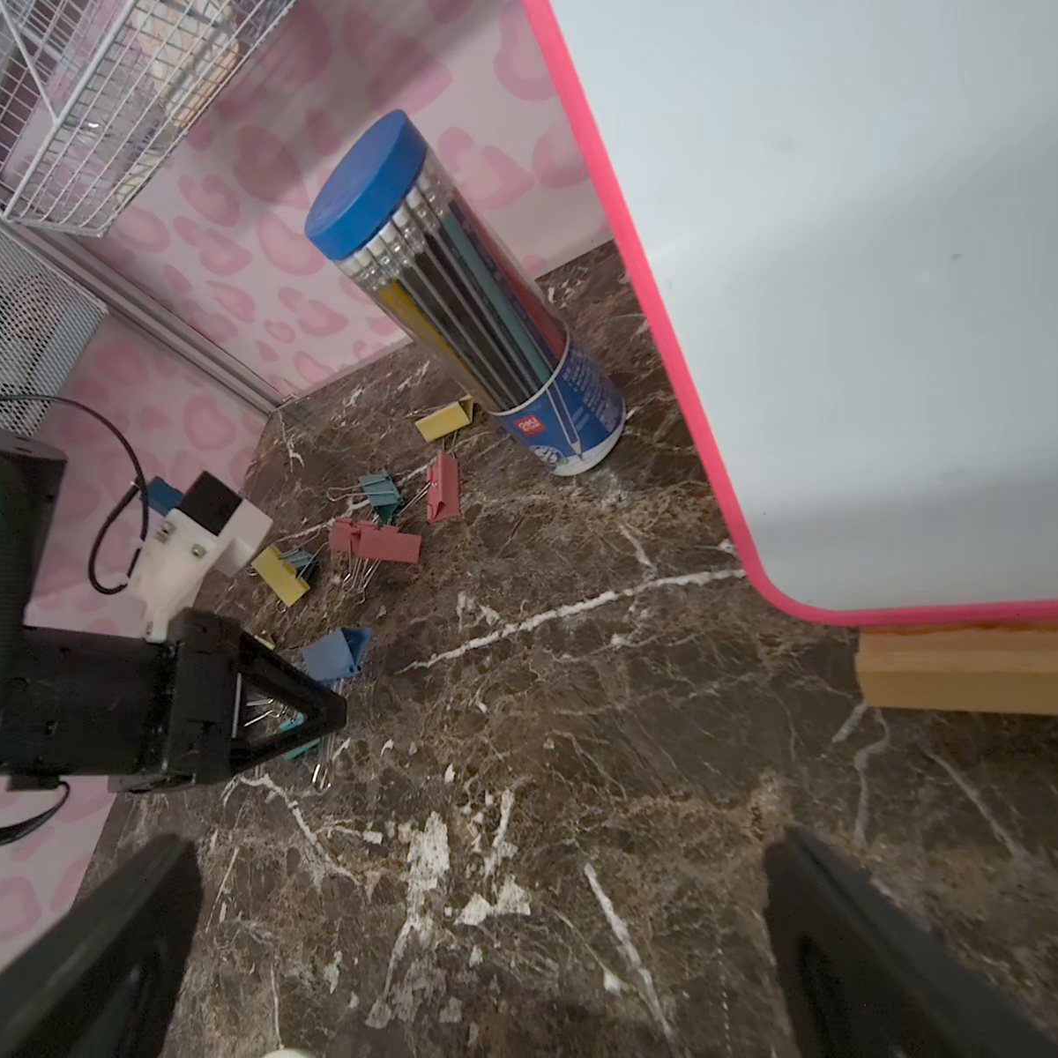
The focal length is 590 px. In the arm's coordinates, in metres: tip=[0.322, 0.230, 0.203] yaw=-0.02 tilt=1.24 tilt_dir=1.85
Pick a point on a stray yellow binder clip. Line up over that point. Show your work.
Stray yellow binder clip: at (445, 420)
Spot straight below the gripper: (822, 963)
Error right in the picture ~ -0.170 m
Error up in the picture ~ 0.358 m
Picture right, in the arm's axes = (cos(yaw), sin(yaw)) = (cos(-0.02), sin(-0.02)) = (1.000, -0.020)
Picture up, in the arm's axes = (-sin(yaw), cos(yaw)) = (0.020, 1.000)
Move = error right * picture right + error up * picture up = -0.170 * (1.000, -0.020) + 0.358 * (0.020, 1.000) = (-0.163, 0.361) m
New position = tip + move = (0.322, 0.230) + (-0.163, 0.361) = (0.159, 0.591) m
Distance to move = sqrt((-0.163)**2 + 0.361**2) = 0.396 m
Already lined up (within 0.02 m)? 0.396 >= 0.02, so no
